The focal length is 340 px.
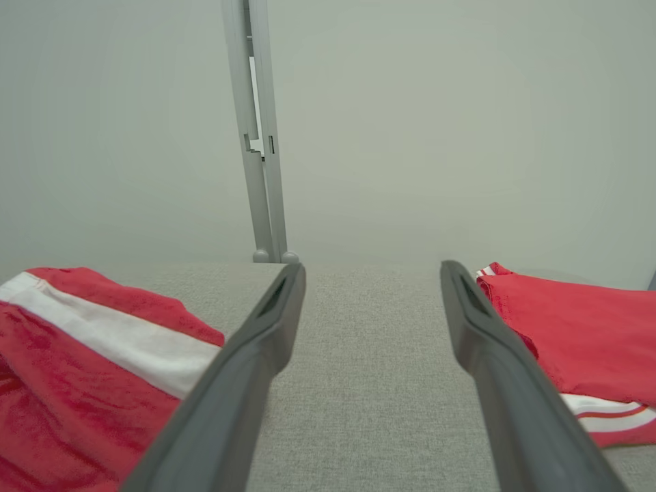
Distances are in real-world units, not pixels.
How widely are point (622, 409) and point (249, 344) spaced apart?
27.2 cm

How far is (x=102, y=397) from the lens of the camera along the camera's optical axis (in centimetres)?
18.9

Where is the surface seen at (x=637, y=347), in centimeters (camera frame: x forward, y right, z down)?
(26.1, 26.7, 8.8)

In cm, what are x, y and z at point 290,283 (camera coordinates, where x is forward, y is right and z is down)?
(10.1, -1.1, 1.1)

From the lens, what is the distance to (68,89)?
2.341 ft

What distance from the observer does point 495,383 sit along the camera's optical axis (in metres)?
0.067

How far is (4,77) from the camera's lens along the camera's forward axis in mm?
715

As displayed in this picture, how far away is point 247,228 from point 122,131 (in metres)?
0.324

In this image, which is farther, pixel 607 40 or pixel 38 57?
pixel 38 57

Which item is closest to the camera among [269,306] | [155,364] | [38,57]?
[269,306]

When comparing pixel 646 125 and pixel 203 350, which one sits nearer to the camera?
pixel 203 350

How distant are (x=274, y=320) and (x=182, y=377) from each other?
0.154 metres

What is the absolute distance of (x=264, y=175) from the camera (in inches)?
29.49

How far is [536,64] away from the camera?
593 millimetres

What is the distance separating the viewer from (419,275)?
43.5 cm

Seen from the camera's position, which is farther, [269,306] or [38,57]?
[38,57]

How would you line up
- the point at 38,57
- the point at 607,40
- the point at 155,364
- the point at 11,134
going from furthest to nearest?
the point at 11,134 > the point at 38,57 > the point at 607,40 > the point at 155,364

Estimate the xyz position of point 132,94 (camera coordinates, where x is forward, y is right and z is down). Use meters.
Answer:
(0.705, -0.391, -0.306)

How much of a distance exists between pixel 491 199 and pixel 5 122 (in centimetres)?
106.9

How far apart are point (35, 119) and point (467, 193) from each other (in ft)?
3.078

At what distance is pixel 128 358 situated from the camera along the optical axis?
7.78 inches

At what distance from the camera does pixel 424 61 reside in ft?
2.013

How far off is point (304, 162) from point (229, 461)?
692 millimetres
